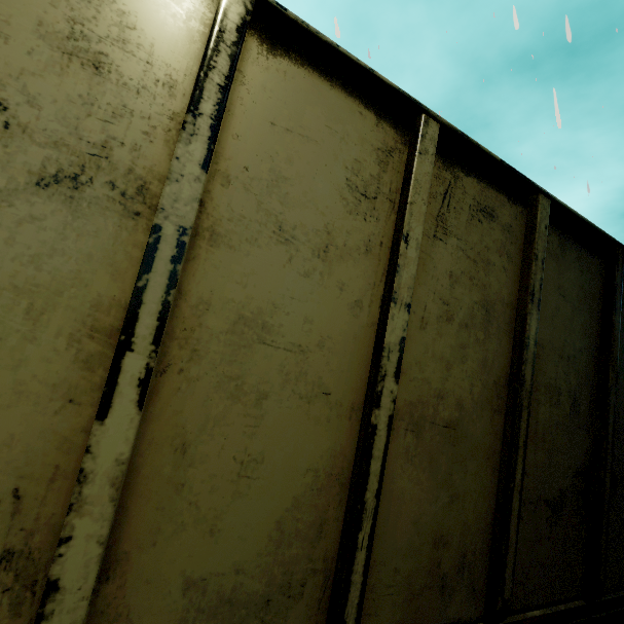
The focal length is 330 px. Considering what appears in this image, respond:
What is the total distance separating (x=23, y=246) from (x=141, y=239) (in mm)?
362

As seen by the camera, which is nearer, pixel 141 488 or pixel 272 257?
pixel 141 488

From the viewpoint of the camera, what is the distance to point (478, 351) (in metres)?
2.12

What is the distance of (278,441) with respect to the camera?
1.49 m

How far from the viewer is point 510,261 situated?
2311 mm

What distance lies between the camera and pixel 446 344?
199 cm

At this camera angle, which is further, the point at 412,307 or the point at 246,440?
the point at 412,307

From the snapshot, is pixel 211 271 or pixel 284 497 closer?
pixel 211 271

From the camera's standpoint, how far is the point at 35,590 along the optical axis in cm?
108

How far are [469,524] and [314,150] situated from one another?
91.5 inches

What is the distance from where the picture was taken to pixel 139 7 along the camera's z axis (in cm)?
131

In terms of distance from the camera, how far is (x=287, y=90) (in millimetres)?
1587

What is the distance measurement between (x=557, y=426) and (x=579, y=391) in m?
0.40

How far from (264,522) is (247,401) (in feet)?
1.76

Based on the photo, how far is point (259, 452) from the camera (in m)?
1.44

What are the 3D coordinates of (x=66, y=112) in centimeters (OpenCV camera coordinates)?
(-89, -72, 118)

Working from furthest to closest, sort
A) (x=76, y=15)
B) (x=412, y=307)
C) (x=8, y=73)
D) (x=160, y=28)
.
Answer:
1. (x=412, y=307)
2. (x=160, y=28)
3. (x=76, y=15)
4. (x=8, y=73)

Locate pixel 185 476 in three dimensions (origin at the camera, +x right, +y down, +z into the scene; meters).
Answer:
(-0.50, 0.65, 1.30)

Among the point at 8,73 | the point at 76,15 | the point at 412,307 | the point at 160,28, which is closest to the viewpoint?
the point at 8,73

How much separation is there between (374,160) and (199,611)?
2.22 m

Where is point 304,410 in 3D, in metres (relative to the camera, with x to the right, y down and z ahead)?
(-0.03, 0.46, 1.55)

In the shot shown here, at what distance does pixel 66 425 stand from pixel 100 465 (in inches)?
7.4

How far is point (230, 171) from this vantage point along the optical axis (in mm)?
1443
